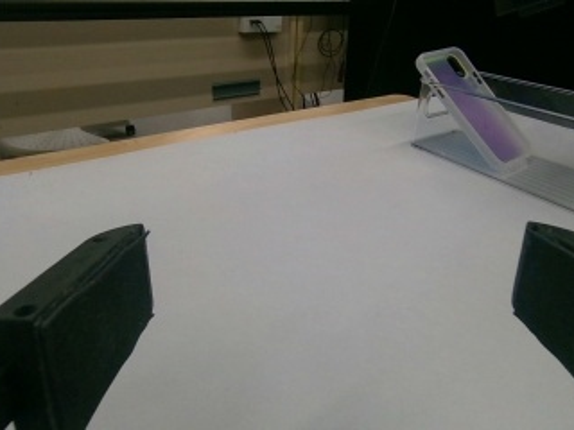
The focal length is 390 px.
Input: Which has more distance from the camera: the spot at pixel (379,140) or the spot at pixel (119,58)?
Output: spot at pixel (119,58)
Input: Depth reading at the spot at pixel (409,275) (inches)?
Output: 9.7
Input: Distance of the spot at pixel (113,31) from the lens (inches)?
Output: 48.3
Input: The spot at pixel (522,156) is how far from the camera (inches)?
Output: 15.5
